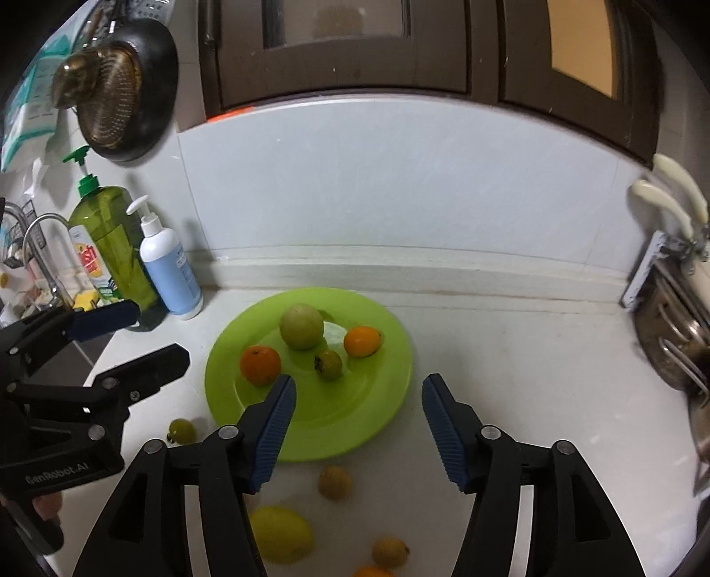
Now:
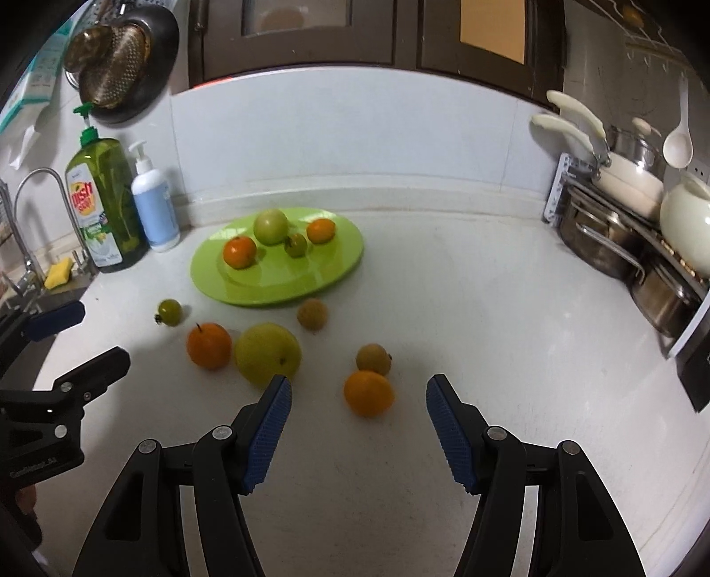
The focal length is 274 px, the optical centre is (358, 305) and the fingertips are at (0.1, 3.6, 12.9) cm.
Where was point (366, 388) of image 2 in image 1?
out of view
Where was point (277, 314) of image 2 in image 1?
[295, 473]
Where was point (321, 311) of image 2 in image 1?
[344, 482]
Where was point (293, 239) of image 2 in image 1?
[323, 361]
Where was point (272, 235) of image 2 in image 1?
[301, 341]
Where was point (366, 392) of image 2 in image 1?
out of view
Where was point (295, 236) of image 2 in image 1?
[326, 355]
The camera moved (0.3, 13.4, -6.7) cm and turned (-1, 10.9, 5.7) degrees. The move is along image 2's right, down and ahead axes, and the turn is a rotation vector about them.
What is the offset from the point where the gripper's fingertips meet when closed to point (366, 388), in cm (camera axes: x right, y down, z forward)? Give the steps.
In image 1: out of view, so can't triangulate
Depth by eye ≈ 17.9 cm
Right of the camera ≈ 0.5 cm
Down from the camera ≈ 5.6 cm
From the fingertips = (right, down, depth) - fingertips = (0.5, 5.6, 17.9) - (0.1, 3.6, 12.9) = (0.4, 2.0, 5.0) cm
Between the fingers? no
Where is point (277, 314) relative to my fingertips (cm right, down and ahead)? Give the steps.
In image 1: (295, 473)
Lens distortion: too large to triangulate
Depth by eye ≈ 26.6 cm
Right of the camera ≈ -8.2 cm
Down from the camera ≈ 1.0 cm
From the fingertips = (right, down, depth) - fingertips = (-8.2, 1.0, 26.6) - (0.1, 3.6, 12.9) = (-8.3, -2.6, 13.7) cm
Between the fingers? no
